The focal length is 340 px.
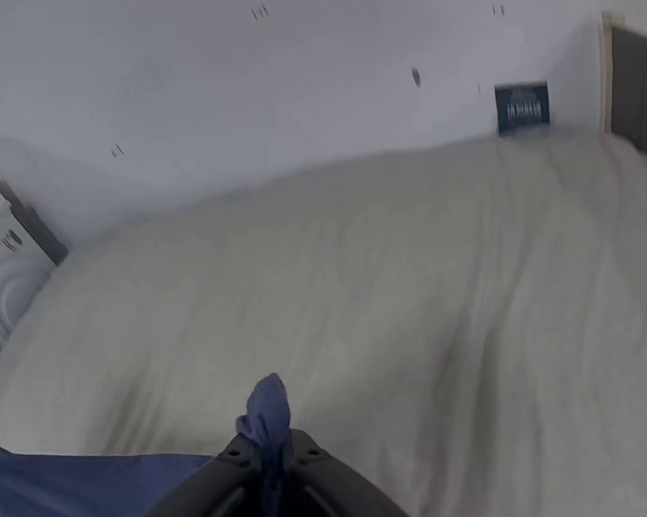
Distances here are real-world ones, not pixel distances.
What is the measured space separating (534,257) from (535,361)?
0.634ft

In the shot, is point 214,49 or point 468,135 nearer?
point 214,49

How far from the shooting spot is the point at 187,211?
102.0 cm

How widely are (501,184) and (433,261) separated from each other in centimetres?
28.4

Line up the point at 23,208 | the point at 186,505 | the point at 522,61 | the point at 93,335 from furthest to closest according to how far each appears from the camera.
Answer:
1. the point at 23,208
2. the point at 522,61
3. the point at 93,335
4. the point at 186,505

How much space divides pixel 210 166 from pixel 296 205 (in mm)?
399

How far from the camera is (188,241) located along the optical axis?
876mm

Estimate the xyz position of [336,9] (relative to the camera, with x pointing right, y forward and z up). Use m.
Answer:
(0.059, 0.739, 0.636)

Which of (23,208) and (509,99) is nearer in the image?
(509,99)

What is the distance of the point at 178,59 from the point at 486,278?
0.942 meters

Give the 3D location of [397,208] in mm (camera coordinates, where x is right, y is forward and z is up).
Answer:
(158, 722, 108)

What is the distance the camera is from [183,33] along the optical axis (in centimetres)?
76.9

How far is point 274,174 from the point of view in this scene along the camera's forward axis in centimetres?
106.8

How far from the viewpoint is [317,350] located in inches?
19.81

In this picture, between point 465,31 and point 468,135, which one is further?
point 468,135

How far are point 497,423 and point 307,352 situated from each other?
11.39 inches

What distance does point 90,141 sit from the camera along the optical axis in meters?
0.984

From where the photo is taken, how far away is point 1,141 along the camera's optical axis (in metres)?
0.936

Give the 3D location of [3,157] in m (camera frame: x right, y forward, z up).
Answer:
(-1.332, 0.989, 0.490)

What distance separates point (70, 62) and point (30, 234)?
0.839 meters

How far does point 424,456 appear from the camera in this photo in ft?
1.145

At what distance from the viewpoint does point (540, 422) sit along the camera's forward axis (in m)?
0.333

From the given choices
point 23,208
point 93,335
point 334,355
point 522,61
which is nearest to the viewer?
point 334,355
